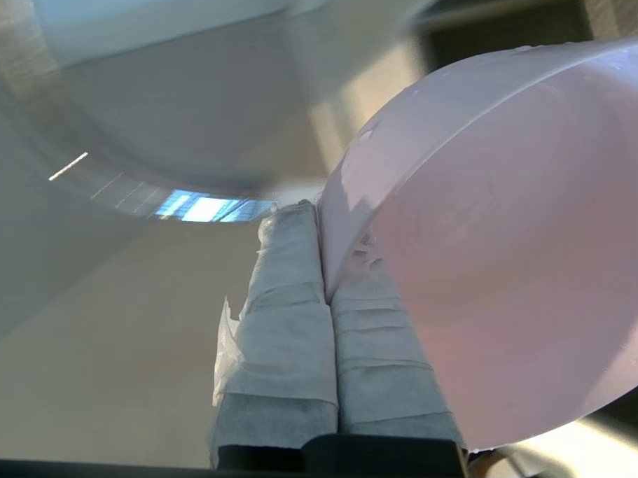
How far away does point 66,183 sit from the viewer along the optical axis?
20.75 inches

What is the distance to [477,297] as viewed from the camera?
211 mm

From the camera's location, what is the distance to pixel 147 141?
1.864ft

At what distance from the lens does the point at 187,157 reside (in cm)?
58.7

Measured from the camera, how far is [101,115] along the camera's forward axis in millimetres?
541

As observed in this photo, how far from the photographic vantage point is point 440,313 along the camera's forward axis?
0.209 m
